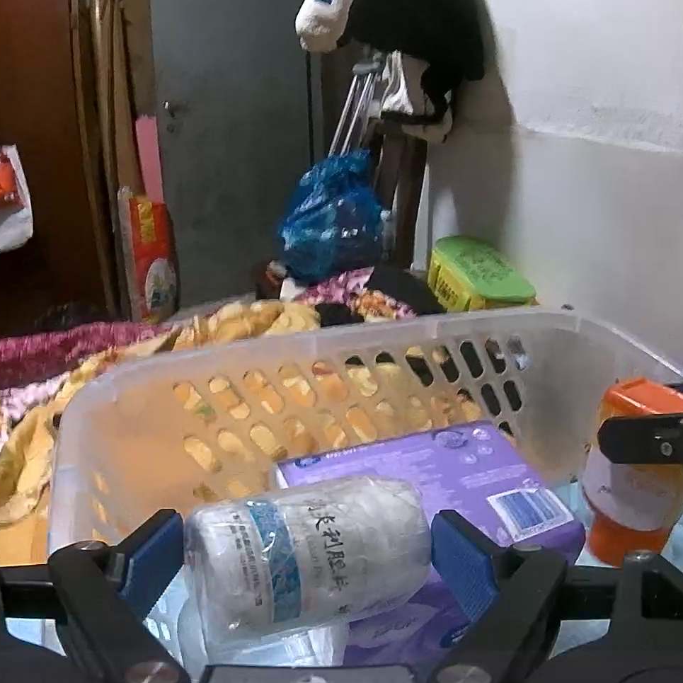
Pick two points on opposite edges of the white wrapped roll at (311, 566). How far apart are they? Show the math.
Real size ≈ 4.0 cm
Opposite edges: (292, 487), (326, 625)
Apparent size = sqrt((326 - 292)^2 + (625 - 487)^2) = 142 px
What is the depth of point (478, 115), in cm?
112.6
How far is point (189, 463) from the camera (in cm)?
23.6
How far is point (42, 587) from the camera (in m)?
0.086
